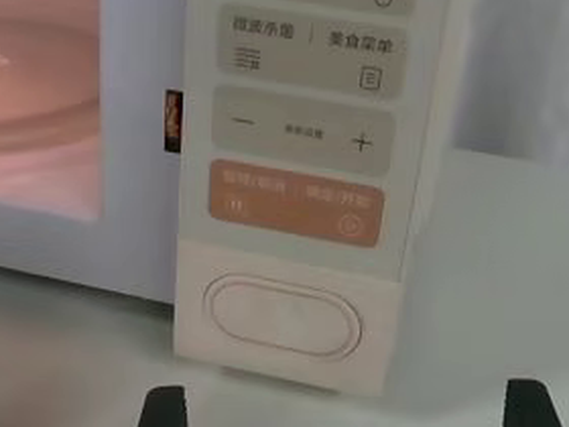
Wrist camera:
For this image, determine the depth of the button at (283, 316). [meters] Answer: approximately 0.29 m
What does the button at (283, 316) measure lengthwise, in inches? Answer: approximately 2 in
